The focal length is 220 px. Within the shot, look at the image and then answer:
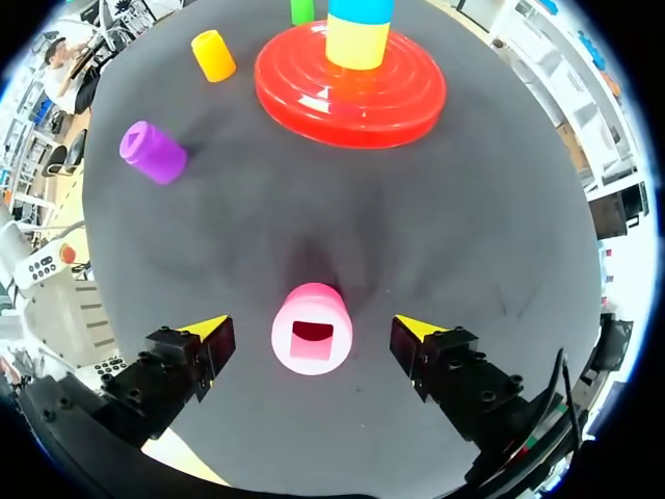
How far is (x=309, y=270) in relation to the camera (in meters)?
0.14

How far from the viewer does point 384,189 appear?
144mm

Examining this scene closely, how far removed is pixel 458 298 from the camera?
0.13 metres

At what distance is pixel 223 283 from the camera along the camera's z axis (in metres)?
0.14

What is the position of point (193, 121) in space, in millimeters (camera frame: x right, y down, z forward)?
(-116, -112, 155)

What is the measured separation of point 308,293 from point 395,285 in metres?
0.06

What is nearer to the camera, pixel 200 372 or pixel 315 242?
pixel 200 372

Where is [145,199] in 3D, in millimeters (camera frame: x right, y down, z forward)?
(-155, -39, 149)

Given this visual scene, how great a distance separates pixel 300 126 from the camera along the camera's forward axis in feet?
0.46

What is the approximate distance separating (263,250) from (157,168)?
4.18 inches

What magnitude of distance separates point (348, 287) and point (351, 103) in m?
0.12

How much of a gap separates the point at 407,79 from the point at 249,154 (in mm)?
140

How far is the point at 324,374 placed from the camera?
5.17 inches

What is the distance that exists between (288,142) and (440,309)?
0.16m

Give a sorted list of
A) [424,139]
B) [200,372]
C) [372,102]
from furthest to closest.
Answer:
1. [424,139]
2. [372,102]
3. [200,372]

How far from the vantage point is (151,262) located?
0.14m

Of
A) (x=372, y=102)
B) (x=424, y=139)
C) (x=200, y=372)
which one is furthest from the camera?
(x=424, y=139)

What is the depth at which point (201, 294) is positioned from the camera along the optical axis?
139 millimetres

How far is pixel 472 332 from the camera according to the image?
0.428 ft

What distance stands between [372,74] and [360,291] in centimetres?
16.2

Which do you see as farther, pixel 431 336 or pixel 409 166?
pixel 409 166

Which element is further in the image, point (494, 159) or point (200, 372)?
point (494, 159)

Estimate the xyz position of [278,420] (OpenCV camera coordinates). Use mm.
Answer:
(-32, 138, 127)
